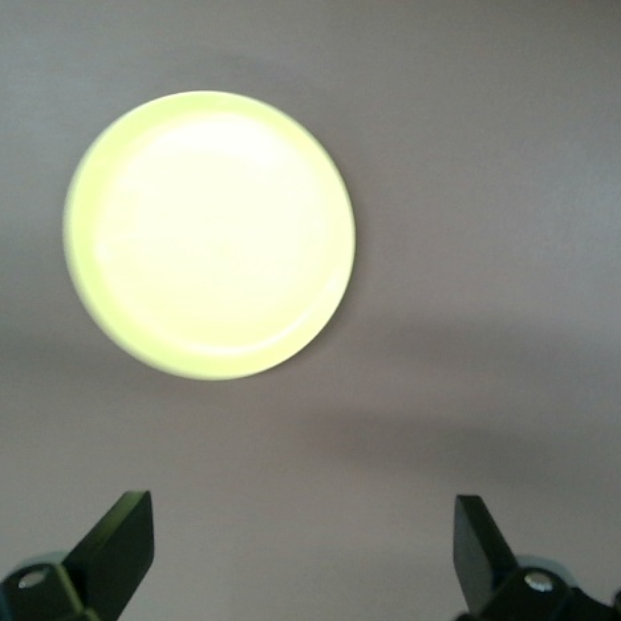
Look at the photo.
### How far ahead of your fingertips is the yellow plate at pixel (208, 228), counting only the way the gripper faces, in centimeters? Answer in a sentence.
The yellow plate at pixel (208, 228) lies ahead of the gripper tips, along the gripper axis, by 20 cm.

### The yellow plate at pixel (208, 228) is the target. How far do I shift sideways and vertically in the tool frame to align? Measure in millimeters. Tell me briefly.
Go 78 mm left and 100 mm up.

